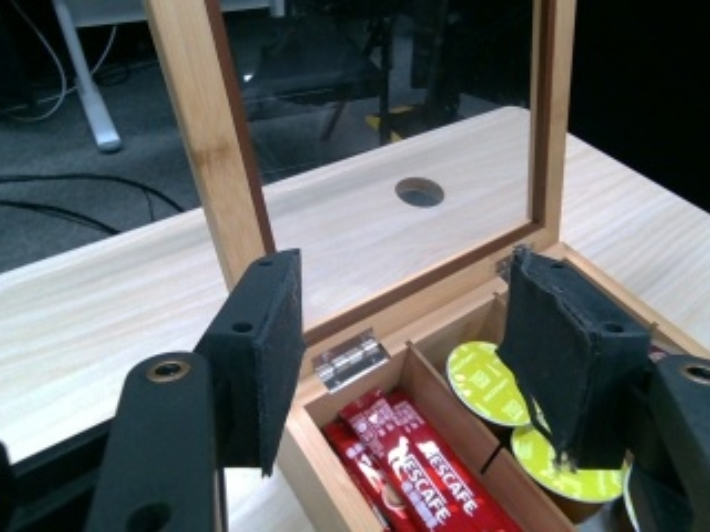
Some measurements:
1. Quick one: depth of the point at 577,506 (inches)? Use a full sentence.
Relative to the camera, the point at 577,506 sits at a depth of 8.3 in.
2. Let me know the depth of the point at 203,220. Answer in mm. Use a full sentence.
Along the camera's viewing axis, the point at 203,220 is 434 mm out.
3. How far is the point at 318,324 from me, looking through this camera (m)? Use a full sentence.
From the lens, the point at 318,324 is about 0.247 m away.
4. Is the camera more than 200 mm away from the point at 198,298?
Yes
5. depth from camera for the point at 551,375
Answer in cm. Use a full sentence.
Seen from the camera, the point at 551,375 lies at a depth of 8.4 cm.
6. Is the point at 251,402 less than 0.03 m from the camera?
No
